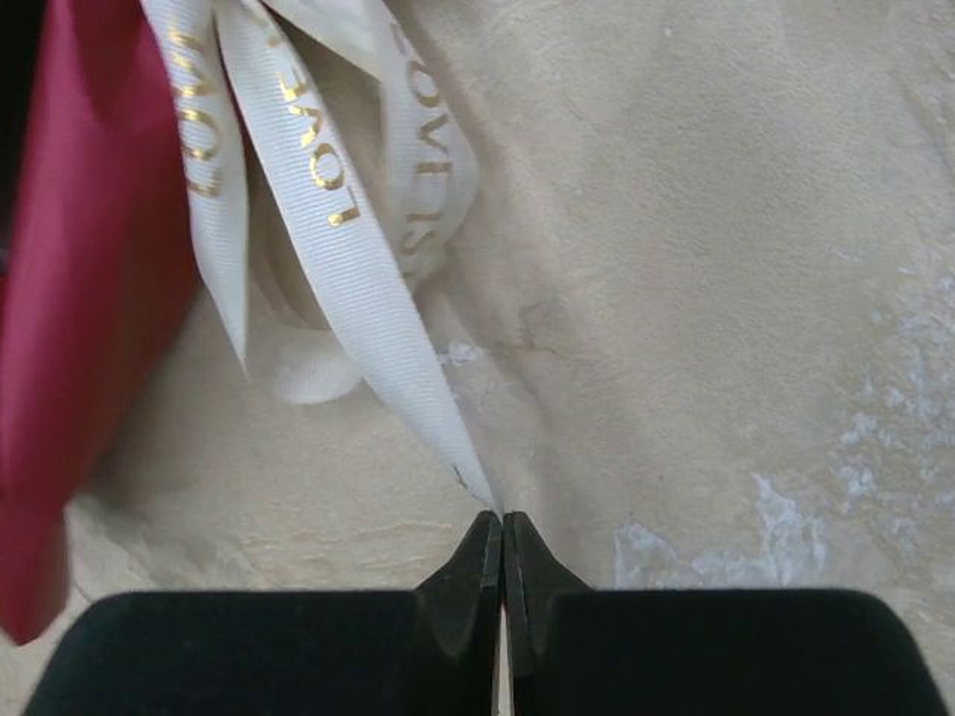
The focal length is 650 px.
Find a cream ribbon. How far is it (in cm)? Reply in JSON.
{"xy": [309, 364], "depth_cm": 17.0}
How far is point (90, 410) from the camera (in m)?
0.154
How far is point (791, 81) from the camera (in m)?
0.147
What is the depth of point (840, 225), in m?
0.152
